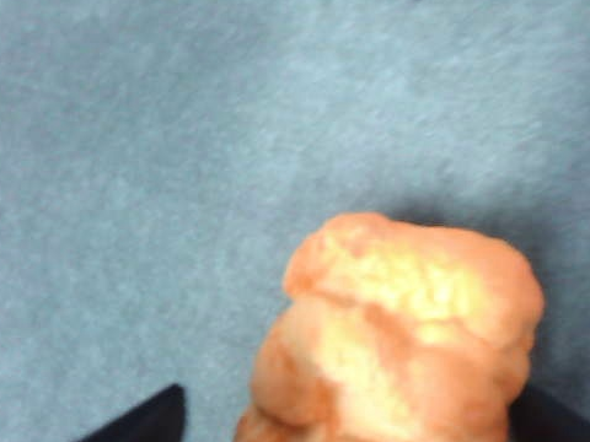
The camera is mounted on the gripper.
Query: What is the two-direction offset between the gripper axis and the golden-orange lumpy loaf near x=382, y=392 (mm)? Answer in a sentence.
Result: Go 6 mm right and 15 mm up.
